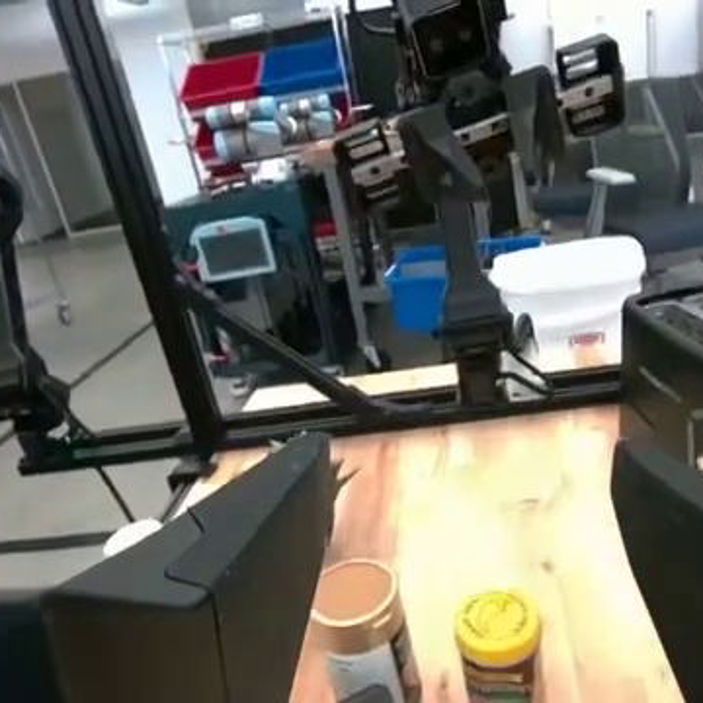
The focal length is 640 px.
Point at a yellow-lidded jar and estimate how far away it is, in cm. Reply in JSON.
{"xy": [498, 614], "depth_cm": 36.3}
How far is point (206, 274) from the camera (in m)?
2.619
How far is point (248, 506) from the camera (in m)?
0.076
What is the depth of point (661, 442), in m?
0.602
